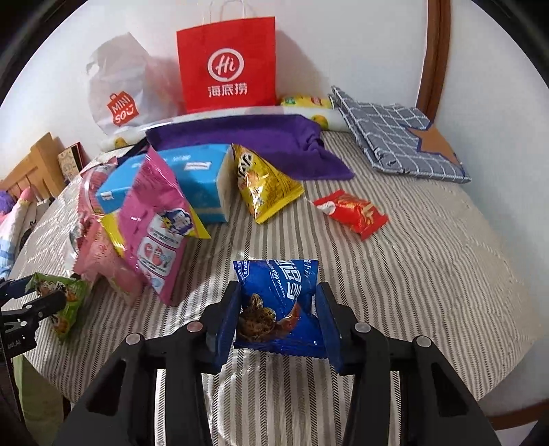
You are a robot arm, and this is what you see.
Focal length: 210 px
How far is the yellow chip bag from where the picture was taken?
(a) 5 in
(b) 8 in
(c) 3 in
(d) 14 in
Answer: (b)
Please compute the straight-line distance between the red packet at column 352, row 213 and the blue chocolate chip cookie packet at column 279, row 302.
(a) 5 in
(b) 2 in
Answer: (a)
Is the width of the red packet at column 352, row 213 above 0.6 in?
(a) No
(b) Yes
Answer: (b)
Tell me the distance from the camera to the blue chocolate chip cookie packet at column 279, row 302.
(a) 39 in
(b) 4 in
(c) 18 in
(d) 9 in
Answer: (b)
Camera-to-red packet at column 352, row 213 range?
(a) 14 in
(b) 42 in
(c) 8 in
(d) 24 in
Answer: (c)
